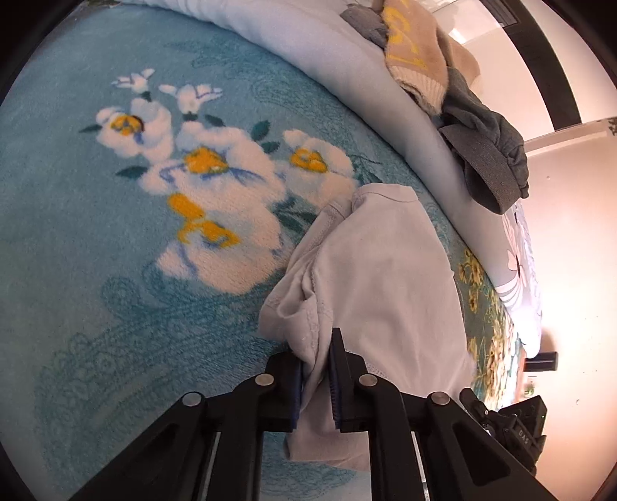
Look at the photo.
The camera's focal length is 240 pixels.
Which is closer to the camera if you compare pixel (449, 290) and pixel (477, 299)?
Answer: pixel (449, 290)
What's the camera's distance to pixel (309, 253)? Give it in m. Roughly is fine. Leave out the unit.
Answer: 0.14
Pixel (267, 133) and pixel (437, 222): which of them is farther from the lens?
Answer: pixel (437, 222)
Give the depth of pixel (307, 163) relative to the camera. Give it in m. Roughly is fine. Leave out the unit.
Answer: 0.16
Let me know the depth of pixel (373, 198). Give it in m. Roughly is fine. Leave out the unit.
Answer: 0.16
